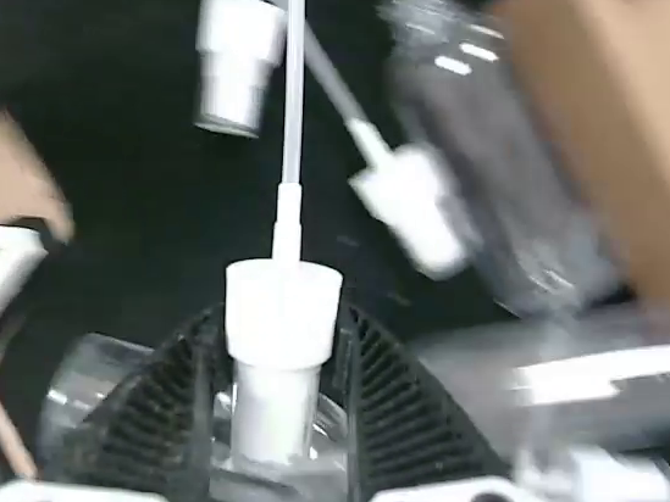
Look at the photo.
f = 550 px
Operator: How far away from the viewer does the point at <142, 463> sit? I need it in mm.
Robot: 86 millimetres
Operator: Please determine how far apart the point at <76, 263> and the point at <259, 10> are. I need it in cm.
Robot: 10.2 centimetres
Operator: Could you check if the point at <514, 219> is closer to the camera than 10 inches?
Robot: yes
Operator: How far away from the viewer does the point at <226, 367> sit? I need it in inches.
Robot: 4.7 inches
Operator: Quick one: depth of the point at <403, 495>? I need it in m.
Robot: 0.080 metres
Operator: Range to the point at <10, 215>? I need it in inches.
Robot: 7.1 inches
